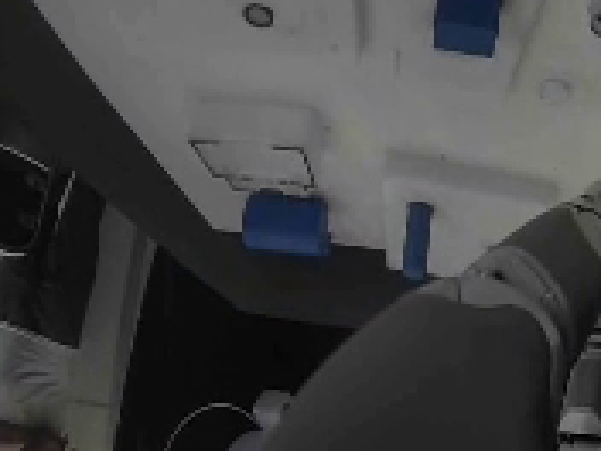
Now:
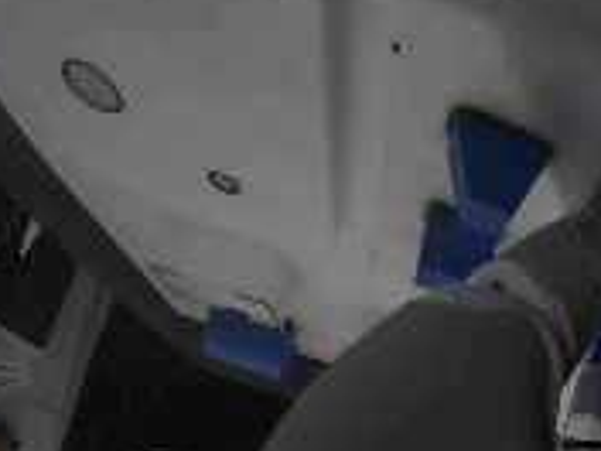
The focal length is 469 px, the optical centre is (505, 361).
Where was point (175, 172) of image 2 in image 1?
[214, 20]
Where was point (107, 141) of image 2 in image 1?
[150, 4]
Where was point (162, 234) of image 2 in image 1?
[199, 112]
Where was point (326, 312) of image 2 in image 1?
[354, 170]
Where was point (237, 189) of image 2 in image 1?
[270, 20]
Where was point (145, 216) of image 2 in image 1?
[181, 106]
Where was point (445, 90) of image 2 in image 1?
out of view
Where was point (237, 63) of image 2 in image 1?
out of view
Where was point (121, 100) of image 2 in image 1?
out of view
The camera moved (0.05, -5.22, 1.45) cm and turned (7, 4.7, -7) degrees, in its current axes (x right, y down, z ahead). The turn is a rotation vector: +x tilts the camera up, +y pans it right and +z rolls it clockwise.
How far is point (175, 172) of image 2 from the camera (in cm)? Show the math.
Match in image 1: (214, 20)
Lens distortion: too large to triangulate
Depth ≈ 13.9 cm
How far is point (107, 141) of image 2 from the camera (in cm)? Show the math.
Match in image 1: (150, 4)
Lens distortion: too large to triangulate
Depth ≈ 12.5 cm
